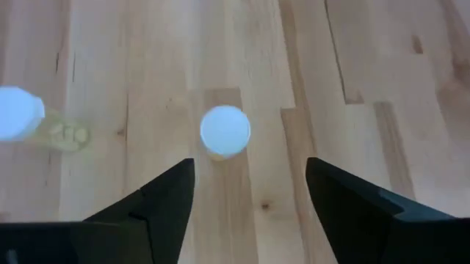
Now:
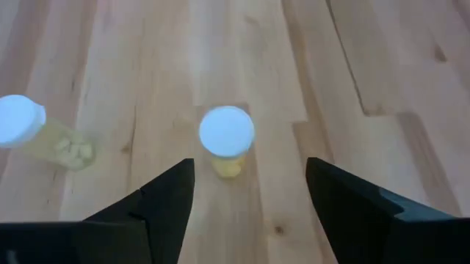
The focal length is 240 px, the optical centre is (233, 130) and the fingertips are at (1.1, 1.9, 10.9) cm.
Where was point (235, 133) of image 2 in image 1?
[234, 133]
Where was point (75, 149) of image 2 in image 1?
[70, 134]
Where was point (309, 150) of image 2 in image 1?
[294, 136]
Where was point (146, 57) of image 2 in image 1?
[133, 32]
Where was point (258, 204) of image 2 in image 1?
[247, 183]
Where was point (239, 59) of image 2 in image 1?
[231, 40]
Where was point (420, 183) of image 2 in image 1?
[386, 169]
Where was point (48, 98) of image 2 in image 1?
[32, 76]
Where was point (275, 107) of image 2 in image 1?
[265, 93]
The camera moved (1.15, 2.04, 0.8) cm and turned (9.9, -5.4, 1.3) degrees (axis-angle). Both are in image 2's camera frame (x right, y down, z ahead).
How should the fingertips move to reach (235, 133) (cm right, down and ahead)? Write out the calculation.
In image 1: (234, 133)
Lens distortion: small
Without the rotation = (234, 133) rotated by (-9.9, 5.4, -1.3) degrees = (258, 175)
Disparity in y = 175 - 133 = 42 px
Pixels from centre = 175 - 130 = 45 px
Depth = (focal length * move down - pixels from centre * move ahead) / disparity = (240 * 2.04 - 45 * 0.8) / 42 = (489.6 - 36) / 42 = 453.6 / 42 = 10.8 cm
Right of the camera = (x - centre x) * depth / focal length = (235 - 233) * 10.8 / 240 = 0.1 cm
Down from the camera = (y - centre y) * depth / focal length = (133 - 130) * 10.8 / 240 = 0.1 cm
Offset = (right, down, depth) - fingertips = (0.1, 0.1, 10.8) - (1.1, 1.9, 10.9) = (-1.0, -1.8, -0.1) cm
Between the fingers? maybe
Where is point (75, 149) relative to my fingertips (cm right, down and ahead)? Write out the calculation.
In image 1: (70, 134)
Lens distortion: small
Without the rotation = (70, 134) rotated by (-9.9, 5.4, -1.3) degrees = (99, 178)
Disparity in y = 178 - 149 = 29 px
Pixels from centre = 178 - 130 = 48 px
Depth = (focal length * move down - pixels from centre * move ahead) / disparity = (240 * 2.04 - 48 * 0.8) / 29 = (489.6 - 38.4) / 29 = 451.2 / 29 = 15.6 cm
Right of the camera = (x - centre x) * depth / focal length = (75 - 233) * 15.6 / 240 = -10.3 cm
Down from the camera = (y - centre y) * depth / focal length = (149 - 130) * 15.6 / 240 = 1.2 cm
Offset = (right, down, depth) - fingertips = (-10.3, 1.2, 15.6) - (1.1, 1.9, 10.9) = (-11.4, -0.7, 4.7) cm
Between the fingers? no
